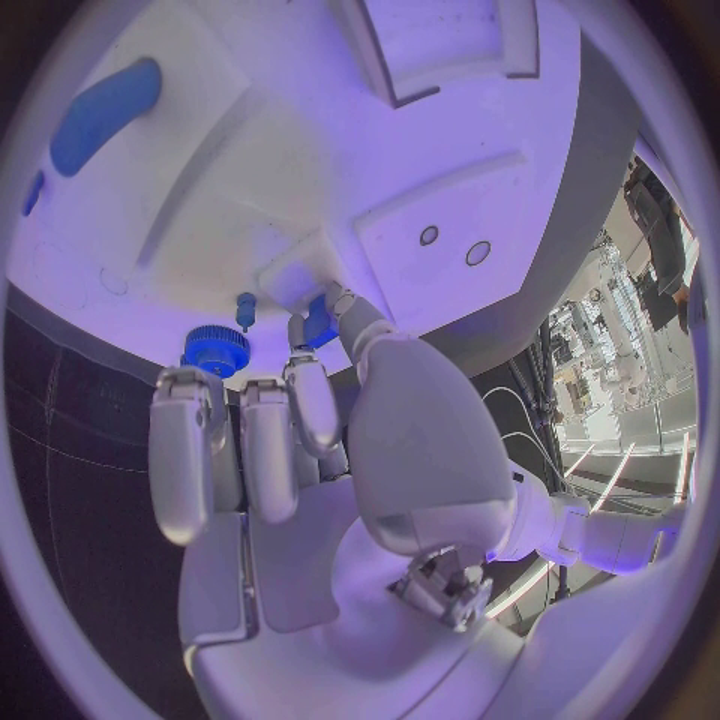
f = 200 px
Prompt: Let me know the depth of pixel (332, 222). (Unit: meters) Just the number.
Response: 0.105

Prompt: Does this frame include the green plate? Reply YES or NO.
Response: NO.

Prompt: Find the difference in distance from the camera, pixel (413, 191) versus the white task board at (300, 152). (Unit: meters) Just the number.
Response: 0.025

